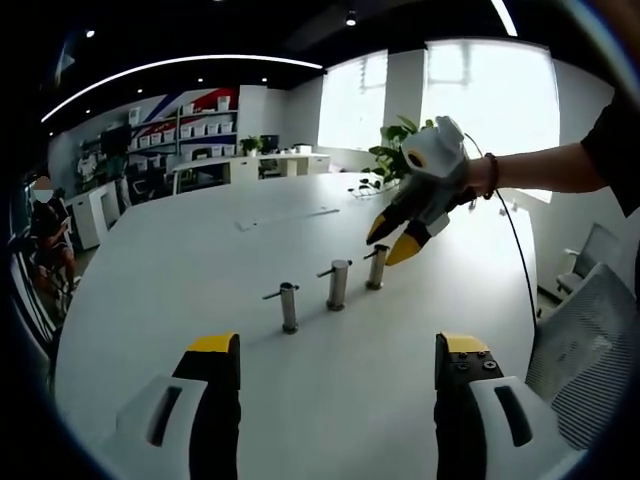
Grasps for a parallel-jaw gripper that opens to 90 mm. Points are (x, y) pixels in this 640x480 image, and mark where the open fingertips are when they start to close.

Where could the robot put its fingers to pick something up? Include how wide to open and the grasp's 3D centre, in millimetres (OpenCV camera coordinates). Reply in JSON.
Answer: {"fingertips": [[250, 315], [315, 302]], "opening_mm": 72, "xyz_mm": [-51, 69, 212]}

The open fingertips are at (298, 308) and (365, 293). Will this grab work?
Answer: No

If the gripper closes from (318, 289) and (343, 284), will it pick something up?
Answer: No

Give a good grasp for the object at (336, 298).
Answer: [[319, 282], [355, 287]]

